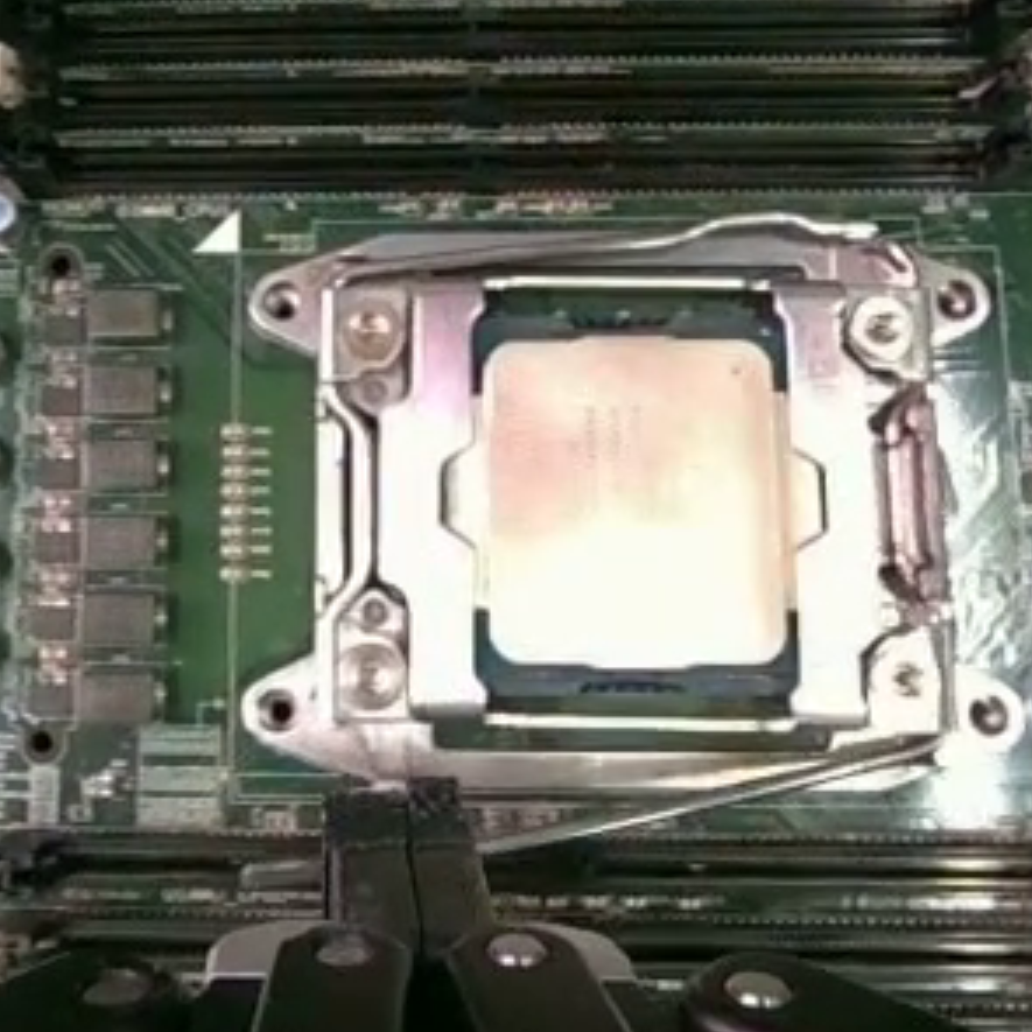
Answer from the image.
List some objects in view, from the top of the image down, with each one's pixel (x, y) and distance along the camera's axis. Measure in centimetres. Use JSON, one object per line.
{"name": "black memory slot", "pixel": [470, 99], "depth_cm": 19.8}
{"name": "black memory slot", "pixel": [722, 159], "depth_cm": 19.6}
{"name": "metal CPU socket bracket", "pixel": [617, 509], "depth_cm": 18.2}

